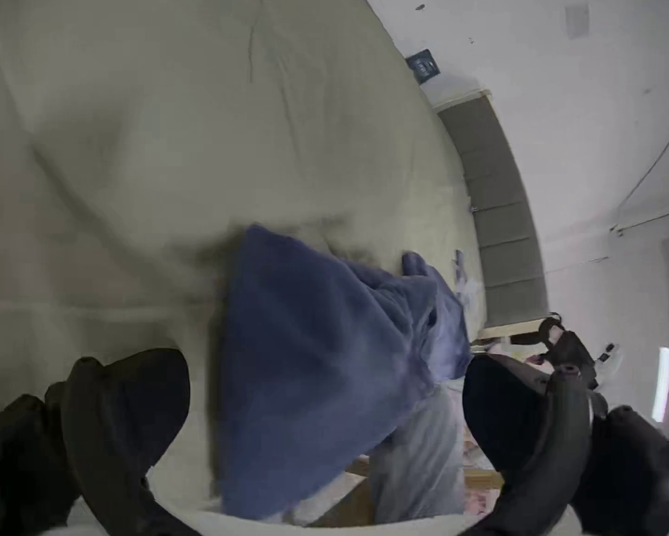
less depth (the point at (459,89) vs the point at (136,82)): point at (136,82)
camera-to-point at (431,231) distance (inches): 19
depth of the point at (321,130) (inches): 8
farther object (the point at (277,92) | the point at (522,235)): point at (522,235)
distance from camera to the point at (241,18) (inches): 5
